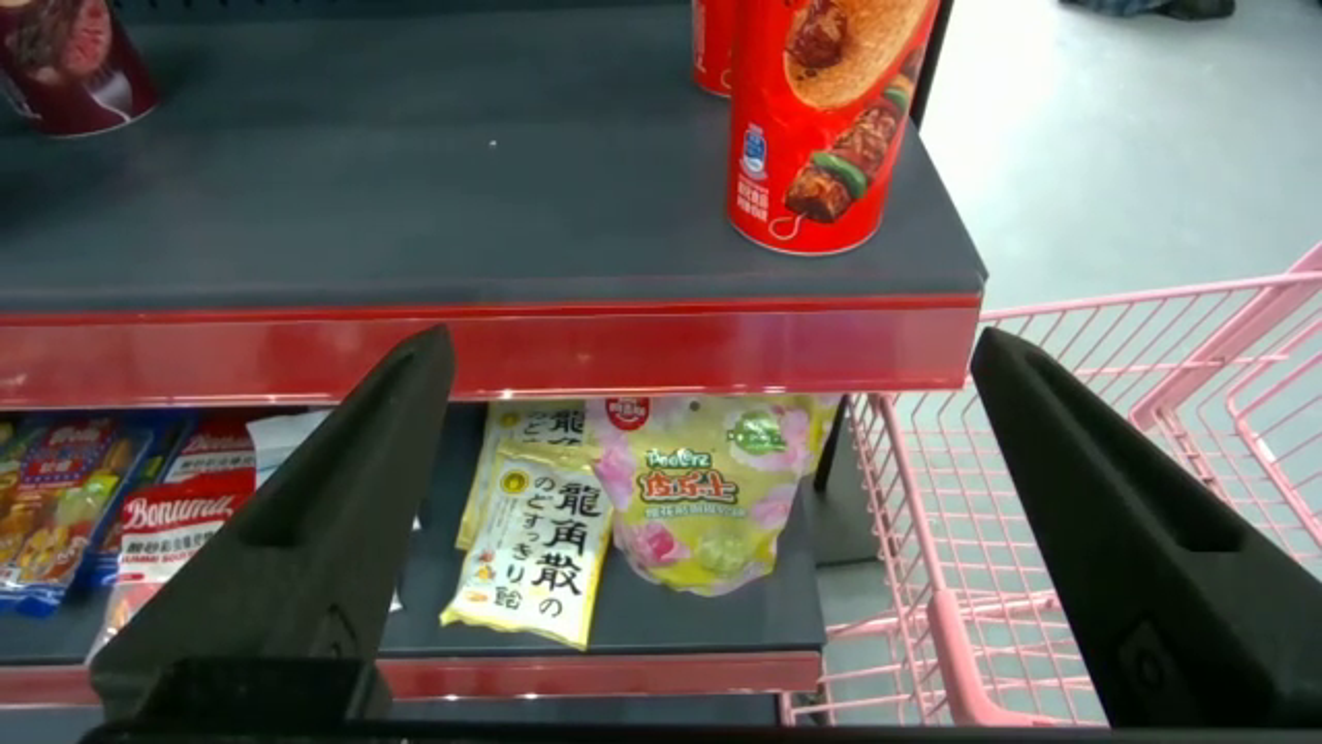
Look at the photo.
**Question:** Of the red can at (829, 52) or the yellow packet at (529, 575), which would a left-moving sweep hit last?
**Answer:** the yellow packet

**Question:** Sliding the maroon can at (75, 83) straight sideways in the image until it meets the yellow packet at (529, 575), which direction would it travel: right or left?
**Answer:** right

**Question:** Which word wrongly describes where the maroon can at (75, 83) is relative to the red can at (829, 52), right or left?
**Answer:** right

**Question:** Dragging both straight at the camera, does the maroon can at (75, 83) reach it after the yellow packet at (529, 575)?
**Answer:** no

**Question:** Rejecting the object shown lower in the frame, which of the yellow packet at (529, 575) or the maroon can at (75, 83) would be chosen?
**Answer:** the maroon can

